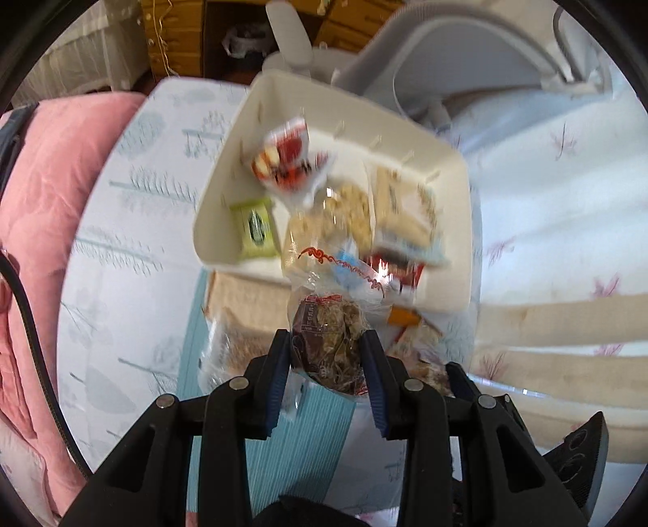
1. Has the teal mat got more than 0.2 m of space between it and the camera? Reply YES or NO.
YES
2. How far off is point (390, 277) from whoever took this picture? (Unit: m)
0.310
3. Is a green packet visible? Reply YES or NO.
YES
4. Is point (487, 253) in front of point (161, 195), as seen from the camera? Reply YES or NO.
NO
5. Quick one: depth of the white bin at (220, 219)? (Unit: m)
0.261
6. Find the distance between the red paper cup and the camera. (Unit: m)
no red paper cup in view
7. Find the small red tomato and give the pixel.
not visible
